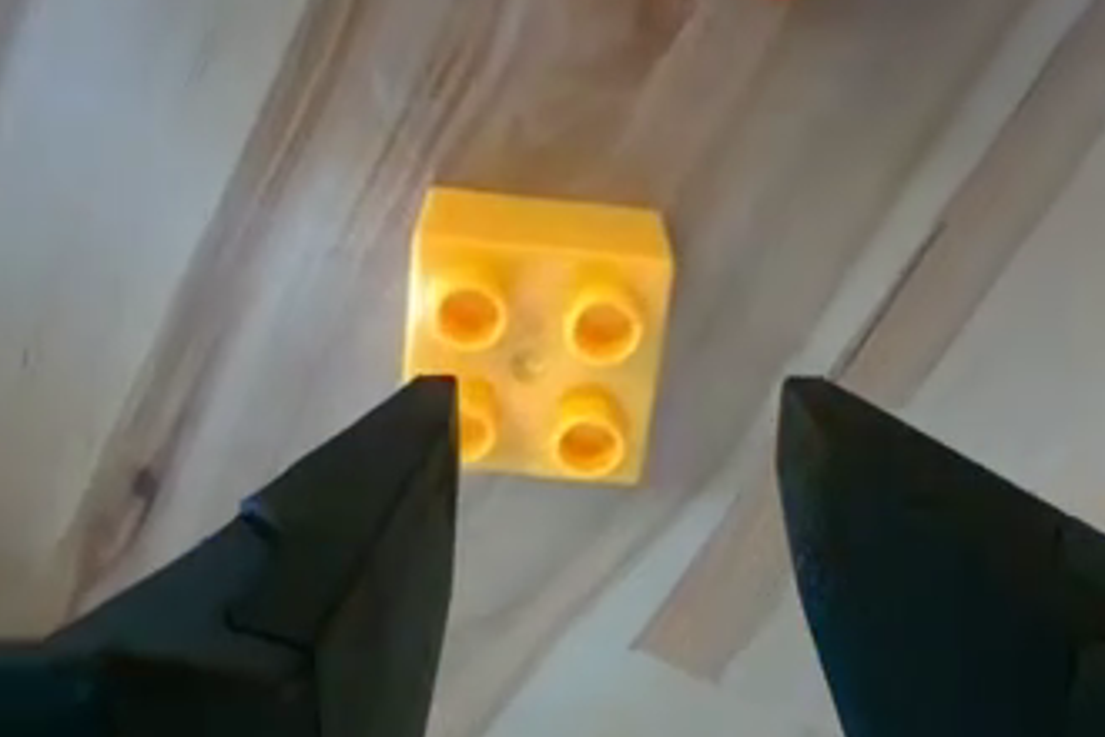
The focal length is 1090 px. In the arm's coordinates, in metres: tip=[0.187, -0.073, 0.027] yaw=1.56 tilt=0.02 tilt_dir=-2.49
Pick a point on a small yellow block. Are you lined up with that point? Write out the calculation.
Small yellow block: at (537, 333)
Spot straight below the gripper: (622, 332)
Gap right in the picture ≈ -0.010 m
Gap up in the picture ≈ -0.001 m
Picture right, in the arm's axes = (cos(yaw), sin(yaw)) = (cos(1.56), sin(1.56)) = (0.011, 1.000)
Picture up, in the arm's axes = (-sin(yaw), cos(yaw)) = (-1.000, 0.011)
Move = gap right × picture right + gap up × picture up = -0.010 × (0.011, 1.000) + (-0.001) × (-1.000, 0.011) = (0.001, -0.010) m
New position = tip + move = (0.187, -0.073) + (0.001, -0.010) = (0.188, -0.083) m
Length of the move = √(0.001² + (-0.010)²) = 0.010 m
Lined up (within 0.02 m)? 0.010 < 0.02, so yes
